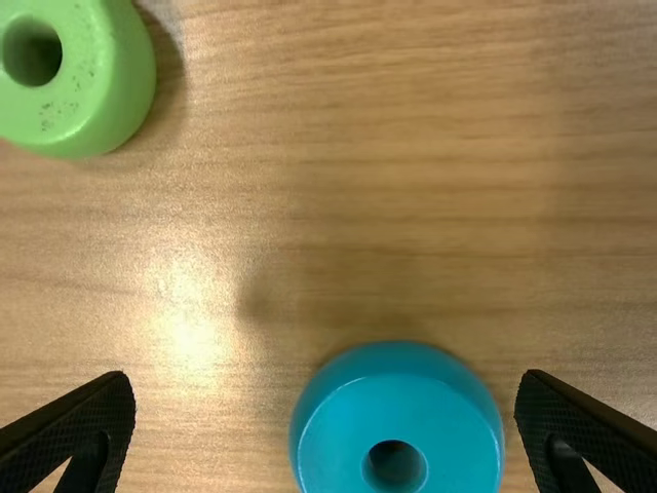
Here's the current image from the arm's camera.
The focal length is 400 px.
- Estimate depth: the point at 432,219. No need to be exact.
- 12cm.
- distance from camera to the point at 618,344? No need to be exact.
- 12cm.
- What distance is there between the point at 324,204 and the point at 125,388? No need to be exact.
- 7cm.
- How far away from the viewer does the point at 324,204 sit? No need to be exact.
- 12cm.
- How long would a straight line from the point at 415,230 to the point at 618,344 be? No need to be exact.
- 7cm.
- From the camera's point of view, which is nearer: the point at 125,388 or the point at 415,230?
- The point at 125,388.
